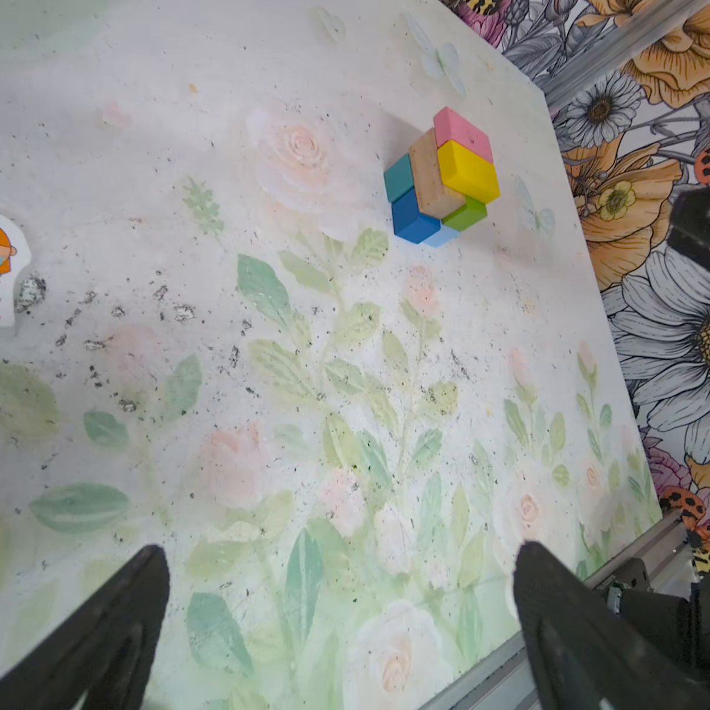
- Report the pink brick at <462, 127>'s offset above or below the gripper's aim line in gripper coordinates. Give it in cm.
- The TCP, moving up or down in the gripper's frame to center on the pink brick at <462, 127>, needs to go 8.8 centimetres up.
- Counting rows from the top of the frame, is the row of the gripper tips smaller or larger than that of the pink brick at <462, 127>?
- The row number is larger for the gripper tips.
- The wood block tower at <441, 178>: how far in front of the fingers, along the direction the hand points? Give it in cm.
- The wood block tower at <441, 178>: 28.3 centimetres.
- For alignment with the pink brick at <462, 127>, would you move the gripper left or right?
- Pretty sure it's right.
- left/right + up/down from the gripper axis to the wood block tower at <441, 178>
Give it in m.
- It's 0.083 metres right and 0.053 metres up in the gripper's frame.
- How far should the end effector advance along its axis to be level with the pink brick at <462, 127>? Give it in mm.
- 310 millimetres.
